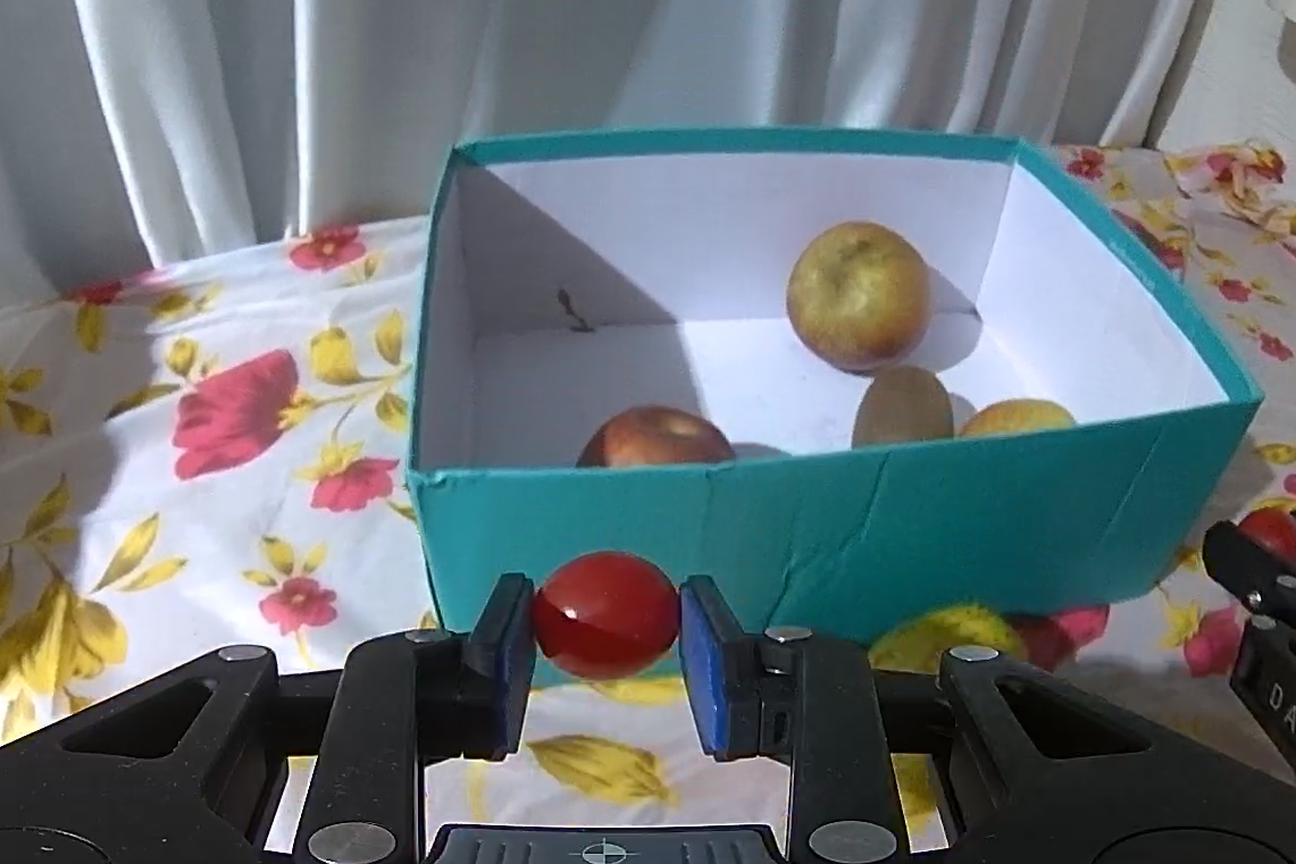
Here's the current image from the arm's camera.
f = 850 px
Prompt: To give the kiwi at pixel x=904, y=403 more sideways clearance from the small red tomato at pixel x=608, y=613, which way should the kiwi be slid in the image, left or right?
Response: Right

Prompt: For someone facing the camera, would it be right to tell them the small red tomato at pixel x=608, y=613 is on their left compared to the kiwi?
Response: No

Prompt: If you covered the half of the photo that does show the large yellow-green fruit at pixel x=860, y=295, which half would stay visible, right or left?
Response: Left

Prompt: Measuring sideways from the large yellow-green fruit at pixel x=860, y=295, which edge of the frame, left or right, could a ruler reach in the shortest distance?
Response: Right

